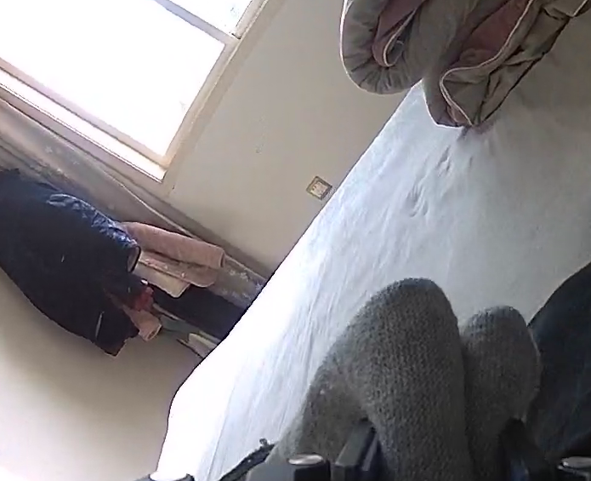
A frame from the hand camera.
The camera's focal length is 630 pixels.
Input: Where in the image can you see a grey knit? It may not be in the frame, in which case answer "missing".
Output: (422, 386)
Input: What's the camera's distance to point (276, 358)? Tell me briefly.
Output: About 1.19 m from the camera.
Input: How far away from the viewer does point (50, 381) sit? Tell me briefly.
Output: 2.39 m, roughly.
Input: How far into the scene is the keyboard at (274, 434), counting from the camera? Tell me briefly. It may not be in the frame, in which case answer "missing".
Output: missing
